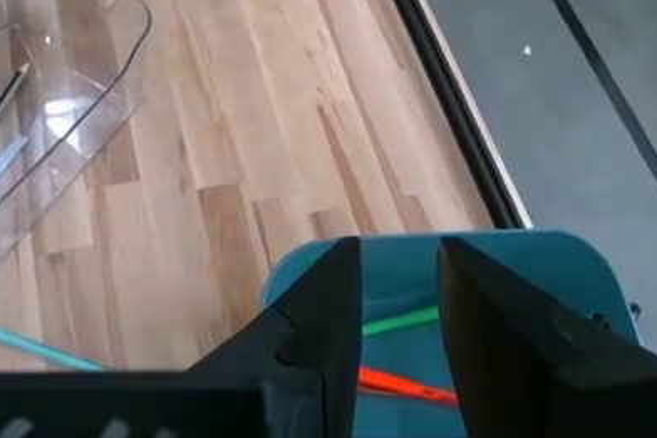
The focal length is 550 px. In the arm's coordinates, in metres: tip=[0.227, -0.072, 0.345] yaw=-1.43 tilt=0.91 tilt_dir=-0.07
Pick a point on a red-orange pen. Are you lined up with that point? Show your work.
Red-orange pen: pixel (398, 383)
Spot straight below the gripper: (247, 420)
Error right in the picture: about 0.120 m
Error up in the picture: about 0.030 m
Picture right, in the arm's axes = (cos(yaw), sin(yaw)) = (cos(-1.43), sin(-1.43)) = (0.140, -0.990)
Picture up, in the arm's axes = (-sin(yaw), cos(yaw)) = (0.990, 0.140)
Move = error right * picture right + error up * picture up = 0.120 * (0.140, -0.990) + 0.030 * (0.990, 0.140) = (0.046, -0.115) m
Goal = tip + move = (0.227, -0.072) + (0.046, -0.115) = (0.273, -0.187) m
Distance to move = sqrt(0.046^2 + (-0.115)^2) = 0.124 m
Lined up (within 0.02 m)? 0.124 >= 0.02, so no
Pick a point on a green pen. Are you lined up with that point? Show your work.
Green pen: pixel (401, 321)
Spot straight below the gripper: (247, 420)
Error right in the picture: about 0.125 m
Error up in the picture: about 0.081 m
Picture right, in the arm's axes = (cos(yaw), sin(yaw)) = (cos(-1.43), sin(-1.43)) = (0.140, -0.990)
Picture up, in the arm's axes = (-sin(yaw), cos(yaw)) = (0.990, 0.140)
Move = error right * picture right + error up * picture up = 0.125 * (0.140, -0.990) + 0.081 * (0.990, 0.140) = (0.098, -0.112) m
Goal = tip + move = (0.227, -0.072) + (0.098, -0.112) = (0.325, -0.184) m
Distance to move = sqrt(0.098^2 + (-0.112)^2) = 0.149 m
Lined up (within 0.02 m)? 0.149 >= 0.02, so no
